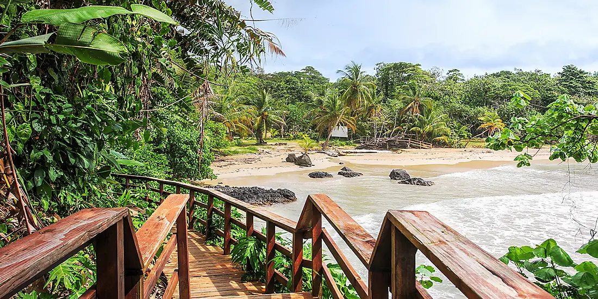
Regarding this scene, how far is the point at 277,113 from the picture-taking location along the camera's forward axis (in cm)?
3284

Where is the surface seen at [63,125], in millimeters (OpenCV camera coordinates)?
(-1470, -148, 2258)

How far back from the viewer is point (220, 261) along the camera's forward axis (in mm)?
3986

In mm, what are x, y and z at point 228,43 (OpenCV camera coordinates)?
(-713, -1062, 3629)

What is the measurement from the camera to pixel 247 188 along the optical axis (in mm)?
12336

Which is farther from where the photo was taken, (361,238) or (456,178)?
(456,178)

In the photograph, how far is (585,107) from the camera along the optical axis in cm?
308

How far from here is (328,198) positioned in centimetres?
185

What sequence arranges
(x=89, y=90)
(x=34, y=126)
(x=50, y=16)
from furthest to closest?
1. (x=89, y=90)
2. (x=34, y=126)
3. (x=50, y=16)

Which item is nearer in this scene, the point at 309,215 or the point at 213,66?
the point at 309,215

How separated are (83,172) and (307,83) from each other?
143ft

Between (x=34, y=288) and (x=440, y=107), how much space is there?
3632 cm

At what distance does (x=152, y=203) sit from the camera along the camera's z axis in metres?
5.71

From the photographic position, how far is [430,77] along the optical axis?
131 ft

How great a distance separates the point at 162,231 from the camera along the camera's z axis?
1.51 meters

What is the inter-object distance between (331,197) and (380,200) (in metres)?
1.74

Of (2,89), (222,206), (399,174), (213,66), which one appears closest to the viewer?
(2,89)

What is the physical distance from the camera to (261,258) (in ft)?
11.0

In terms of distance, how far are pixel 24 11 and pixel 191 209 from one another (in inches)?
133

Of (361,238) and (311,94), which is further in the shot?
(311,94)

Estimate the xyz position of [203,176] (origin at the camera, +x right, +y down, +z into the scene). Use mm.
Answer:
(-3030, 850, 11406)

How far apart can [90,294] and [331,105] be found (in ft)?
99.0

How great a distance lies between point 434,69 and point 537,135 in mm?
46229
